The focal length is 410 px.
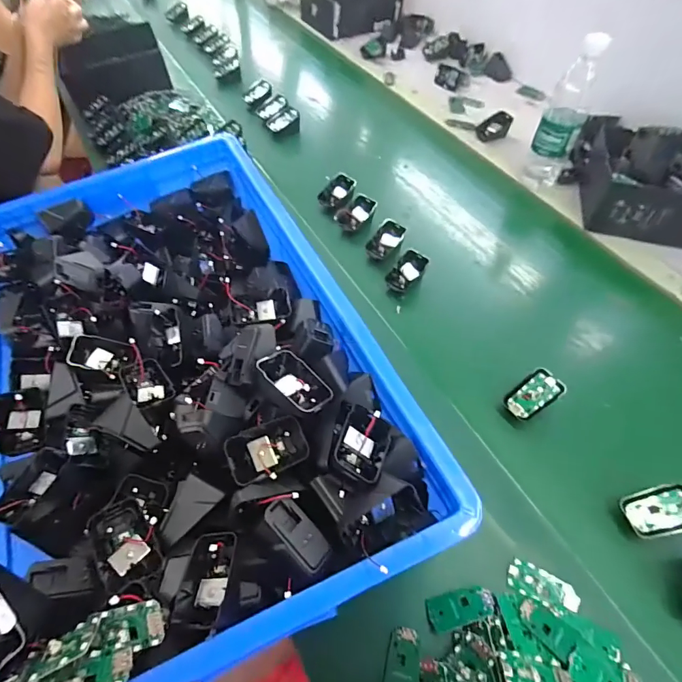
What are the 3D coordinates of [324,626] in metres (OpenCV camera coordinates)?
(-0.018, 0.291, 0.402)

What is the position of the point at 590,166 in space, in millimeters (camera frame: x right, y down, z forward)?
(449, -311, 788)

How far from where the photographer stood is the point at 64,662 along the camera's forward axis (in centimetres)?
25.6

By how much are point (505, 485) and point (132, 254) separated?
56.3cm

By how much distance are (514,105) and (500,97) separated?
48 millimetres

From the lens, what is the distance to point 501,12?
42.72 inches

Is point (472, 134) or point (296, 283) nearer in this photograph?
point (296, 283)

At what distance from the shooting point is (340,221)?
732mm

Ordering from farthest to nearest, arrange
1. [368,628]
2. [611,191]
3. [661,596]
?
[611,191] → [661,596] → [368,628]

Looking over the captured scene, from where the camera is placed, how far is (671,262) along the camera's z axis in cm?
71.4

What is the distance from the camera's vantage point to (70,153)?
125.9cm

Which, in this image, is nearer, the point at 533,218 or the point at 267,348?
the point at 267,348

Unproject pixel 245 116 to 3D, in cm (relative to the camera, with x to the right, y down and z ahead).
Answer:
(-22.7, -52.1, 99.2)

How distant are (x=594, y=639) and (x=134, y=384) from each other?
536mm

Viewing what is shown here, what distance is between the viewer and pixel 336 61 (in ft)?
4.205

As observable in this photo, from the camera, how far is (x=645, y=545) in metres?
0.464

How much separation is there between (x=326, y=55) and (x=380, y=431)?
4.374 ft

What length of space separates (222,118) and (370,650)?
101.6cm

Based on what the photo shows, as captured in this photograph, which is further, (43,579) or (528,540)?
(528,540)

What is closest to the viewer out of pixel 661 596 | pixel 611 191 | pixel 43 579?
pixel 43 579

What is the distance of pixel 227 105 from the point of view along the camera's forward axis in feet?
3.247

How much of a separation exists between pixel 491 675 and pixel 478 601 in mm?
58

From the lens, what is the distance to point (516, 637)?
1.248ft
